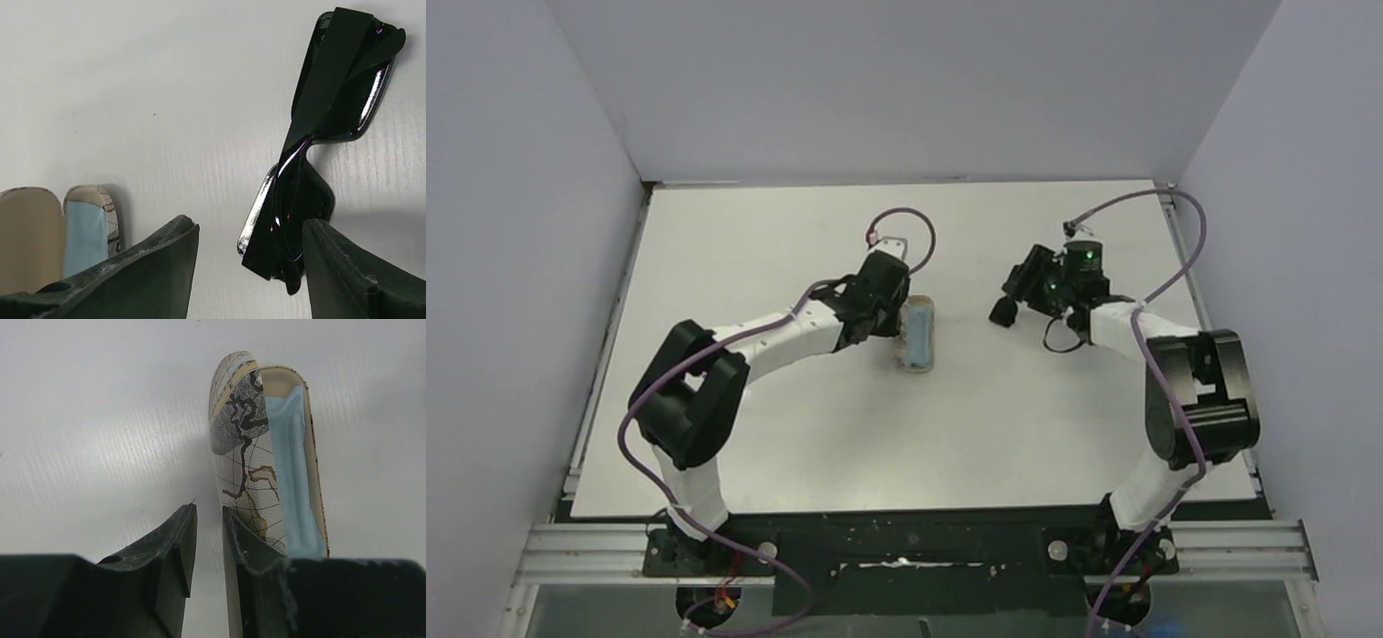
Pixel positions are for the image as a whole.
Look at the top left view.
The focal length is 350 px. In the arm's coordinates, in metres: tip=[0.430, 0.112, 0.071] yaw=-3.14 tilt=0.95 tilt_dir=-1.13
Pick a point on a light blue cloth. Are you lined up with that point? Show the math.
Light blue cloth: pixel (84, 230)
Going straight down, the gripper lands at: (286, 218)
Error right in the image ~ -0.168 m
Error up in the image ~ -0.023 m
Image right, in the arm's axes = (cos(yaw), sin(yaw)) = (cos(-3.14), sin(-3.14)) = (-1.000, -0.002)
Image up, in the arm's axes = (-sin(yaw), cos(yaw)) = (0.002, -1.000)
Move = error right * image right + error up * image up = -0.168 * (-1.000, -0.002) + (-0.023) * (0.002, -1.000) = (0.168, 0.023) m
New position = tip + move = (0.430, 0.112) + (0.168, 0.023) = (0.598, 0.135) m
Distance to move = sqrt(0.168**2 + 0.023**2) = 0.170 m
Lined up (within 0.02 m)? 0.170 >= 0.02, so no
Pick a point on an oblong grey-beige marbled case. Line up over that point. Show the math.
Oblong grey-beige marbled case: pixel (23, 235)
Going straight down, the gripper lands at: (286, 218)
Error right in the image ~ -0.196 m
Error up in the image ~ -0.024 m
Image right, in the arm's axes = (cos(yaw), sin(yaw)) = (cos(-3.14), sin(-3.14)) = (-1.000, -0.002)
Image up, in the arm's axes = (-sin(yaw), cos(yaw)) = (0.002, -1.000)
Move = error right * image right + error up * image up = -0.196 * (-1.000, -0.002) + (-0.024) * (0.002, -1.000) = (0.196, 0.024) m
New position = tip + move = (0.430, 0.112) + (0.196, 0.024) = (0.626, 0.136) m
Distance to move = sqrt(0.196**2 + 0.024**2) = 0.197 m
Lined up to begin with (within 0.02 m)? 0.197 >= 0.02, so no
